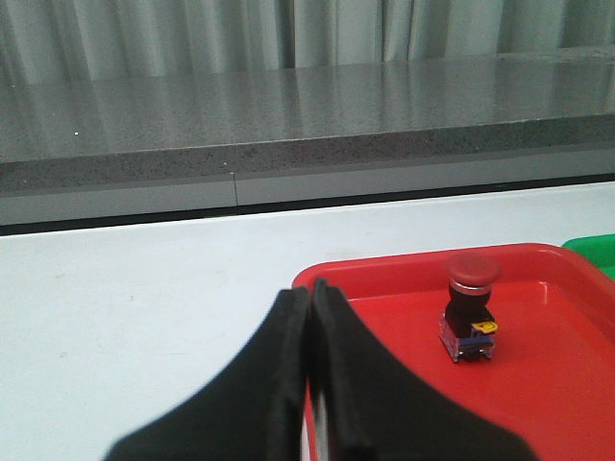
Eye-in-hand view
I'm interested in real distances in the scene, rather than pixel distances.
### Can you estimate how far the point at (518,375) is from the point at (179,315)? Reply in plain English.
Measured point to point, the point at (179,315) and the point at (518,375) are 28.7 centimetres apart.

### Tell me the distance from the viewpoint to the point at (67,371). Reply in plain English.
The point at (67,371) appears at a camera distance of 37.8 centimetres.

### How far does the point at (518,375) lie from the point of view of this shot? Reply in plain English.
The point at (518,375) lies at roughly 35.0 centimetres from the camera.

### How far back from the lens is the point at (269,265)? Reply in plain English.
Looking through the camera, the point at (269,265) is about 50.9 centimetres away.

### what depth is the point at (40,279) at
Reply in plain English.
Measured from the camera, the point at (40,279) is 50.2 centimetres away.

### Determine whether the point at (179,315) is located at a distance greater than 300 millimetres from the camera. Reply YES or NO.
YES

